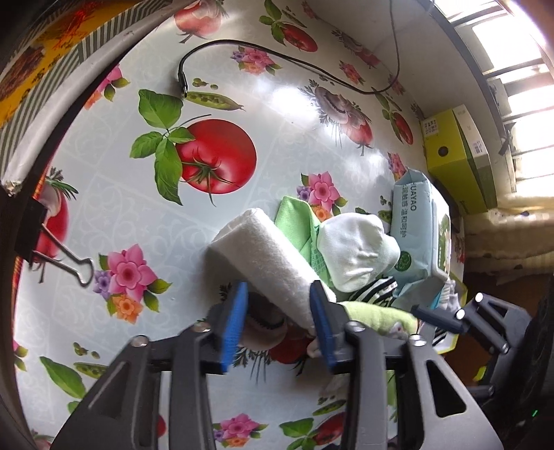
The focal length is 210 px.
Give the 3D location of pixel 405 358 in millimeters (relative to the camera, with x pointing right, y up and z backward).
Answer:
(50, -49, -60)

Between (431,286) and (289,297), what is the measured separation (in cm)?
19.2

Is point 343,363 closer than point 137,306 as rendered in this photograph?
Yes

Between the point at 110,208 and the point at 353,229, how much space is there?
0.193m

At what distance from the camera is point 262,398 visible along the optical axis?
0.157 m

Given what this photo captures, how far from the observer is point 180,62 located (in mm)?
140

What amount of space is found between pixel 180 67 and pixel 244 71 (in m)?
0.069

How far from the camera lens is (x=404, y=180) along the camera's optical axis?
24.1 centimetres

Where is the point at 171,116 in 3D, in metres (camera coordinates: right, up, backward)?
(-0.087, 0.097, -0.143)

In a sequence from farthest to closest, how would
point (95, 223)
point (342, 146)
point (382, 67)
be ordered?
point (382, 67)
point (342, 146)
point (95, 223)

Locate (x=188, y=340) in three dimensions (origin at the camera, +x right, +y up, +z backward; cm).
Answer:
(-3.3, -4.0, -6.7)

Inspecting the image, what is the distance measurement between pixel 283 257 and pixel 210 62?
0.672ft

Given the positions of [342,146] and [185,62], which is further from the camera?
[342,146]

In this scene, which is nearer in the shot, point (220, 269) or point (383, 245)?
point (220, 269)

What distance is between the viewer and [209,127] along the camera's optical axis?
158 millimetres

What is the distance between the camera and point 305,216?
0.180 m

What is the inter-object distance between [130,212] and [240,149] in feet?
0.337

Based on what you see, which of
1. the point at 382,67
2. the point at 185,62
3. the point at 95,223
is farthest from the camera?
the point at 382,67

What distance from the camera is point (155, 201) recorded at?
0.137 metres

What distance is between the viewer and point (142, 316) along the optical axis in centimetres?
12.5

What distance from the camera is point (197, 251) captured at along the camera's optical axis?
14.9cm

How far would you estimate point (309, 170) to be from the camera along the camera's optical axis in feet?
0.652

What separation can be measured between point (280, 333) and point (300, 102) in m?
0.236
